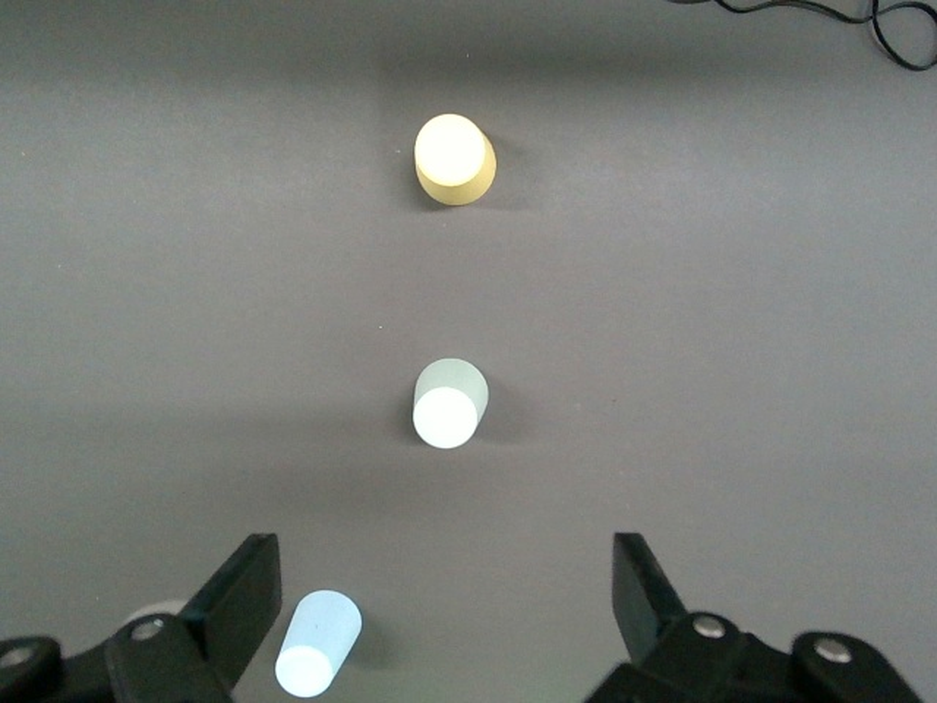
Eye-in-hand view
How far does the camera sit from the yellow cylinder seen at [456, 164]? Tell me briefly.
Maybe 459 millimeters.

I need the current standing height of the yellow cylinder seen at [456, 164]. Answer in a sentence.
It stands 85 millimeters high.

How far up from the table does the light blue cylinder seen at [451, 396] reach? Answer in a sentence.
I'd say 87 millimeters.

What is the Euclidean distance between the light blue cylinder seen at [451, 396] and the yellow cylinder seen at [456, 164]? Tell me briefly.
Roughly 195 millimeters in a straight line.

